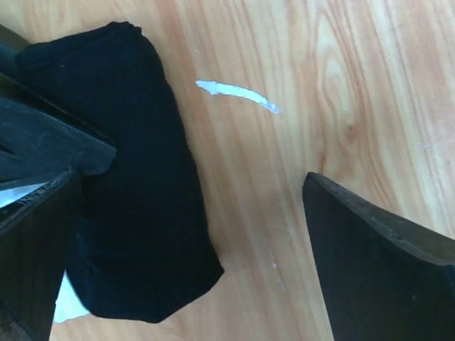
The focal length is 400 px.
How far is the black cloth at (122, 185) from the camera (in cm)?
15.6
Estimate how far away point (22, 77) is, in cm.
15.1
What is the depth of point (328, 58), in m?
0.141
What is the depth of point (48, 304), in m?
0.117
